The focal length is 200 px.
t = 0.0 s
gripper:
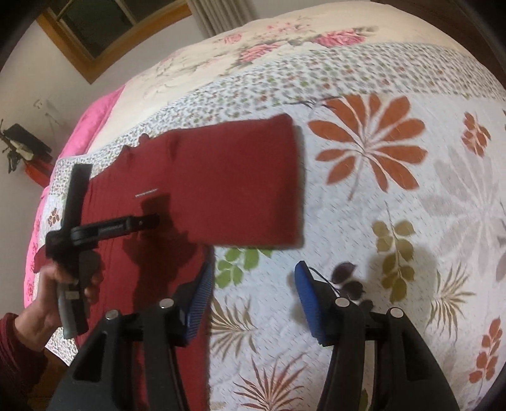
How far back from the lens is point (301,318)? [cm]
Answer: 18.8 cm.
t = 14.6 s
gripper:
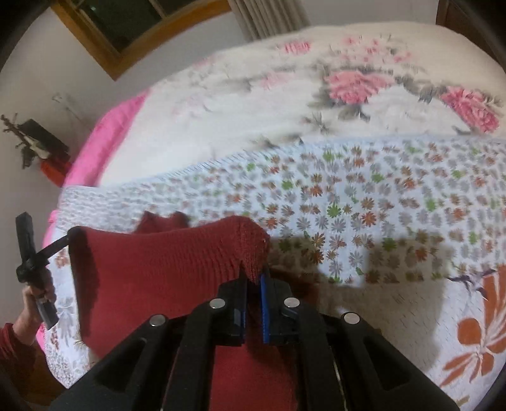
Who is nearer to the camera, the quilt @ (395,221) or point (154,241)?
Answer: The quilt @ (395,221).
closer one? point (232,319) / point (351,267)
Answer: Point (232,319).
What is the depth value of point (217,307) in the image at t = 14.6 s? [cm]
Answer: 7.3 cm.
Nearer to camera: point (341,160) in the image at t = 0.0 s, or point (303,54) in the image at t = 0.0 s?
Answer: Point (341,160) in the image at t = 0.0 s.
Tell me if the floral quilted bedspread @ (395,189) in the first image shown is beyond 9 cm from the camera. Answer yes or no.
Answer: Yes.
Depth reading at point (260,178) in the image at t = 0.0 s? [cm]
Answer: 23.8 cm.
